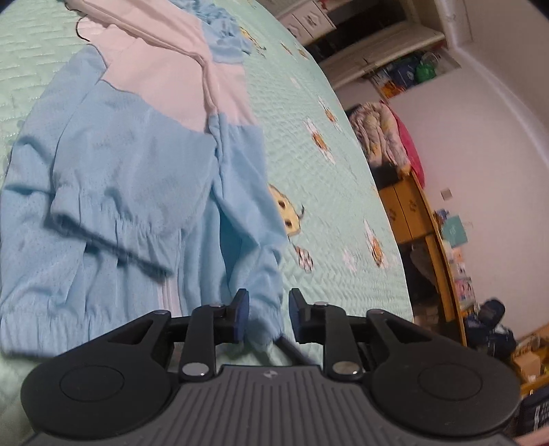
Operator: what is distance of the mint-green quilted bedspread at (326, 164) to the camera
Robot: approximately 0.547 m
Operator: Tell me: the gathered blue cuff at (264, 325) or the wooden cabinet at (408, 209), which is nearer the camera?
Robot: the gathered blue cuff
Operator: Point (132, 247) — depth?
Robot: approximately 0.125 m
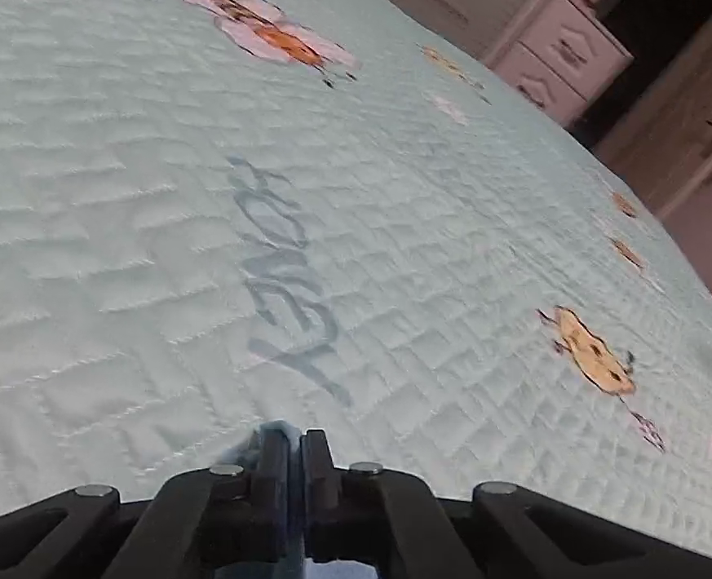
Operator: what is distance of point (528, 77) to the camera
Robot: approximately 1.923 m
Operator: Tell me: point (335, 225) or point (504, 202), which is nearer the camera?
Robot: point (335, 225)
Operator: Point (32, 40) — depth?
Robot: approximately 0.220 m
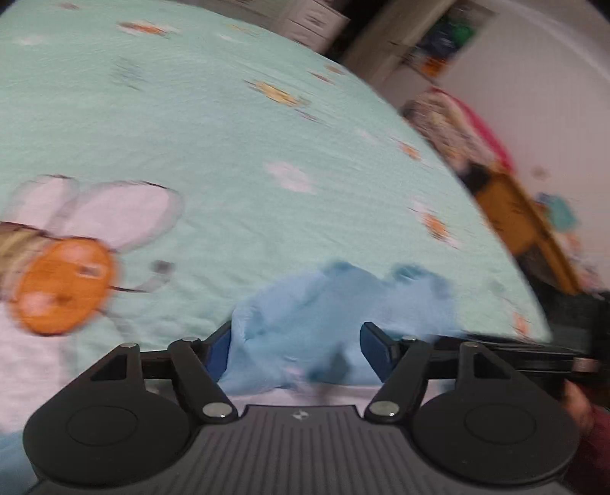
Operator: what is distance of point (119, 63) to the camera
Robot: approximately 0.222 m
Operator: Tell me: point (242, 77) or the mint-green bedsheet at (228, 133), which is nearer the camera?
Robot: the mint-green bedsheet at (228, 133)
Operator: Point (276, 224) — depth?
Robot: approximately 0.206 m
